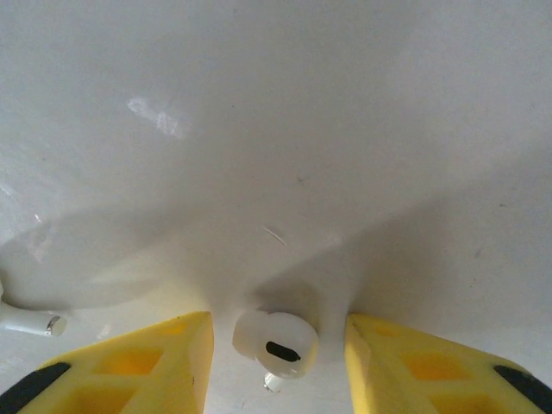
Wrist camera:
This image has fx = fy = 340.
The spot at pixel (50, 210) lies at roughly 8.0 cm from the camera.
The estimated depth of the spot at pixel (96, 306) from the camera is 9.8 cm.
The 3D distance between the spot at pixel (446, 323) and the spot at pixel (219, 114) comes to 7.6 cm.
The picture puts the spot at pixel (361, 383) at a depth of 7.8 cm.
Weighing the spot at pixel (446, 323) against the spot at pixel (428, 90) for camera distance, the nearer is the spot at pixel (428, 90).
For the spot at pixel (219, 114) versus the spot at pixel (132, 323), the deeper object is the spot at pixel (132, 323).
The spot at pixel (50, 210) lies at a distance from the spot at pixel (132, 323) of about 4.1 cm.
